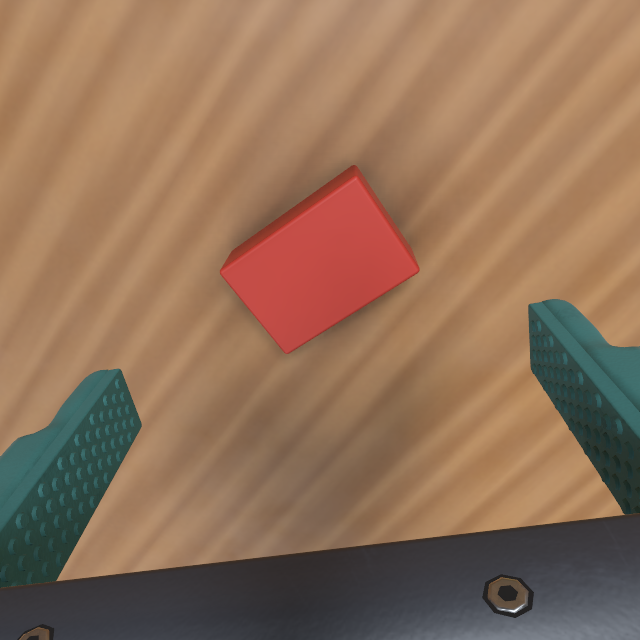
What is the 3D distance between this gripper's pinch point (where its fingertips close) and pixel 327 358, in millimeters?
167

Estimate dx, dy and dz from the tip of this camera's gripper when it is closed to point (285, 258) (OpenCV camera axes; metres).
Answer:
(-0.017, -0.042, 0.107)

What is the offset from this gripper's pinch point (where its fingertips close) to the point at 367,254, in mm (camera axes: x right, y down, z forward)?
(21, -44, 105)

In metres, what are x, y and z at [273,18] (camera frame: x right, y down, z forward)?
(-0.021, -0.136, 0.248)

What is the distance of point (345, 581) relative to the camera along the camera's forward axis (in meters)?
0.059

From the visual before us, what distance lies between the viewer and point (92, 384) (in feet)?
0.477

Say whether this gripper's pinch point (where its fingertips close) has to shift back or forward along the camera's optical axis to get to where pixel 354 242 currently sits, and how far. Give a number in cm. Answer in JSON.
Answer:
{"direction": "forward", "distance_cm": 10.2}

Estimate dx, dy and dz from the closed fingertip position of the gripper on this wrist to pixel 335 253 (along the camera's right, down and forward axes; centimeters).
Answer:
(0.6, -4.4, 10.5)

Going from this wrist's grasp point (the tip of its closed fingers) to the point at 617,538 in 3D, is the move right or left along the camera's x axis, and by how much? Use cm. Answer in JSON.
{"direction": "right", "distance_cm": 3.0}

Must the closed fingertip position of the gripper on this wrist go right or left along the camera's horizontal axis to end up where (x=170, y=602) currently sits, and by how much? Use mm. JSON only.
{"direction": "left", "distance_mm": 17}

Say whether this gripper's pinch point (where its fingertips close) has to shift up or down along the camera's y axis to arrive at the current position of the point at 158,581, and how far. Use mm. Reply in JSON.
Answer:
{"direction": "down", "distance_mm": 17}

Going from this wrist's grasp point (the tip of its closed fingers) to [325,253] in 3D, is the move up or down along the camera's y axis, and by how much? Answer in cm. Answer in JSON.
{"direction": "up", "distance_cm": 4.4}

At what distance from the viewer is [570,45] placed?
24.9cm

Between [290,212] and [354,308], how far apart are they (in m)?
0.057

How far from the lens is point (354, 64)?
0.255 metres

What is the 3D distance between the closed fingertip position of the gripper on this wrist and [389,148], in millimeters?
156

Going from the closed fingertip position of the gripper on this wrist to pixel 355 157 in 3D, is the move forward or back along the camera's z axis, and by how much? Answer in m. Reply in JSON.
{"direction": "forward", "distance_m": 0.120}

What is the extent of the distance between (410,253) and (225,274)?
8.8 centimetres

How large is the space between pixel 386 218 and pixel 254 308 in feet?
0.252

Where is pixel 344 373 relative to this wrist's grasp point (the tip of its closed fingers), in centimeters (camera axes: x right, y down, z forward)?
(1.3, 1.8, 17.0)
